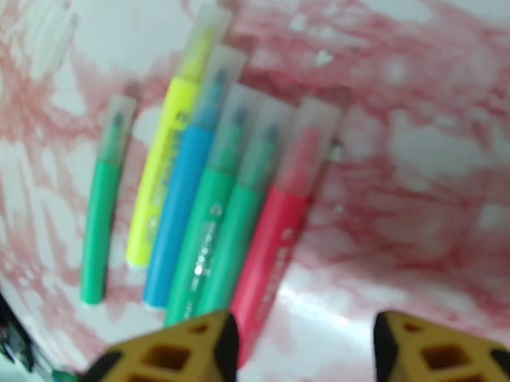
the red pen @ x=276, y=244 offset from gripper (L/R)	left by 1.5 centimeters
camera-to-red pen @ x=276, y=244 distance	13.2 centimeters
